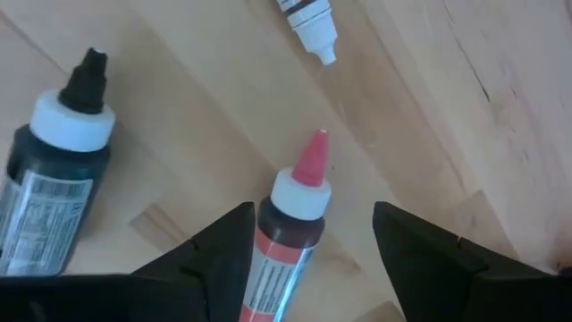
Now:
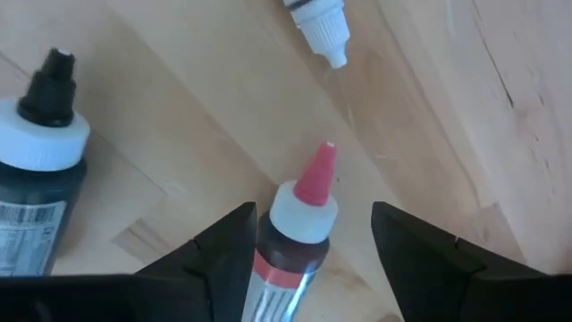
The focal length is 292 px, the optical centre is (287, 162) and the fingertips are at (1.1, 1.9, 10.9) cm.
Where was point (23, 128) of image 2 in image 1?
[63, 113]
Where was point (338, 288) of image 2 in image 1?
[336, 272]
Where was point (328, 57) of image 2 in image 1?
[319, 55]
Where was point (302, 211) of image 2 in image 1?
[300, 192]
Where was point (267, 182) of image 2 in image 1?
[268, 168]
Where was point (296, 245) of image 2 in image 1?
[294, 222]
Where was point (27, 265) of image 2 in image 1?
[57, 237]
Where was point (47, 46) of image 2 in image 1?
[86, 46]
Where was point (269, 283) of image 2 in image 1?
[270, 258]
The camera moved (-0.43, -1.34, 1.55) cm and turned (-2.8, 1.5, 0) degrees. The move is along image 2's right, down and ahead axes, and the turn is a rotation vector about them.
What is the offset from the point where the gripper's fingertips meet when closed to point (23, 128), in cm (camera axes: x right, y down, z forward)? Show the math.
Same point in image 1: (63, 113)
Lens distortion: small
Without the rotation = (63, 113) rotated by (2.8, -1.5, 0) degrees = (48, 97)
Parallax in y = 97 - 128 = -31 px
Pixels from centre = 97 - 162 = -65 px
Depth = (focal length * move down - pixels from centre * move ahead) / parallax = (292 * (-1.34) - (-65) * 1.55) / (-31) = (-391.28 - (-100.75)) / (-31) = -290.53 / (-31) = 9.4 cm
Right of the camera = (x - centre x) * depth / focal length = (23 - 287) * 9.4 / 292 = -8.5 cm
Down from the camera = (y - centre y) * depth / focal length = (128 - 162) * 9.4 / 292 = -1.1 cm
From the fingertips = (right, down, depth) - fingertips = (-8.5, -1.1, 9.4) - (1.1, 1.9, 10.9) = (-9.6, -3.0, -1.5) cm
Is that point where the fingertips would close? no
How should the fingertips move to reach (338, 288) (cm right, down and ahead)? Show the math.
Same point in image 1: (336, 272)
Lens distortion: small
Without the rotation = (336, 272) rotated by (2.8, -1.5, 0) degrees = (327, 256)
Parallax in y = 256 - 288 = -32 px
Pixels from centre = 256 - 162 = 94 px
Depth = (focal length * move down - pixels from centre * move ahead) / parallax = (292 * (-1.34) - 94 * 1.55) / (-32) = (-391.28 - 145.7) / (-32) = -536.98 / (-32) = 16.8 cm
Right of the camera = (x - centre x) * depth / focal length = (338 - 287) * 16.8 / 292 = 2.9 cm
Down from the camera = (y - centre y) * depth / focal length = (288 - 162) * 16.8 / 292 = 7.2 cm
From the fingertips = (right, down, depth) - fingertips = (2.9, 7.2, 16.8) - (1.1, 1.9, 10.9) = (1.8, 5.3, 5.9) cm
Is that point where the fingertips would close? no
